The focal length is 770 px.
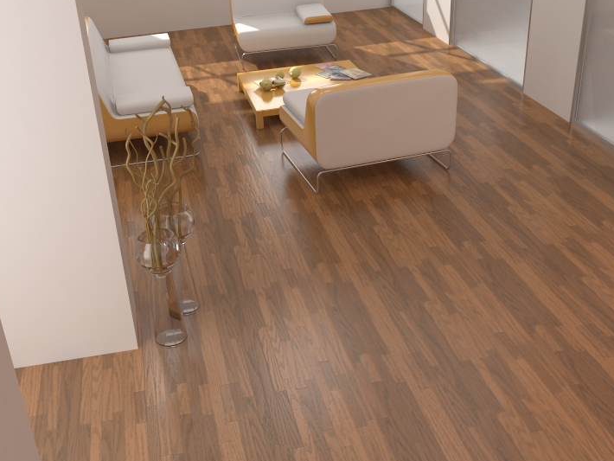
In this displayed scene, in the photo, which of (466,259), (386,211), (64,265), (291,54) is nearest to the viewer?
(64,265)

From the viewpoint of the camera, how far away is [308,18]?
7.08m

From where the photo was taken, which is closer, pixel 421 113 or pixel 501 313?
pixel 501 313

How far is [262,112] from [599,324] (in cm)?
308

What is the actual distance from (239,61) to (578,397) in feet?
17.1

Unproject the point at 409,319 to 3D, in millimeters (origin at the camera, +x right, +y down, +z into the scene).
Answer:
(471, 412, 3577)

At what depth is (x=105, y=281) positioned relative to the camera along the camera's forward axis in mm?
3248

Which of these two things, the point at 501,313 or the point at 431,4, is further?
the point at 431,4

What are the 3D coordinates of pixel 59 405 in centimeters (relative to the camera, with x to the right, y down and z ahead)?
(-103, 73, 312)

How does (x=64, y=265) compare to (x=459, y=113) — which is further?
(x=459, y=113)

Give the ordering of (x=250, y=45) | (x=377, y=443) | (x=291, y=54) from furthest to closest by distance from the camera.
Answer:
(x=291, y=54)
(x=250, y=45)
(x=377, y=443)

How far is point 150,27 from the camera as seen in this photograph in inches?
338

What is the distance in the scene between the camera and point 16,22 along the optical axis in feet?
8.83

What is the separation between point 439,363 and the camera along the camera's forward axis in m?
3.29

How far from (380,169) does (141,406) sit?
2.54m

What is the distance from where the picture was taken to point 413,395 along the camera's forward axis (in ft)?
10.2

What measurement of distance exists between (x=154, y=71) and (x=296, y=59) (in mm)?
1811

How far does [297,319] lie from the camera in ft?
11.8

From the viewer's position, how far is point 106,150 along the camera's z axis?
325 centimetres

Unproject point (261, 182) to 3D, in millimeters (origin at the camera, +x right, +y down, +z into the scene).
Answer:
(-296, -314, 4973)

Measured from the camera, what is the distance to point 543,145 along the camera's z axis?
5.29m

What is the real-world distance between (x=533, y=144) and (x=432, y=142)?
90cm

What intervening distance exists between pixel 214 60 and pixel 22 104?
486 cm
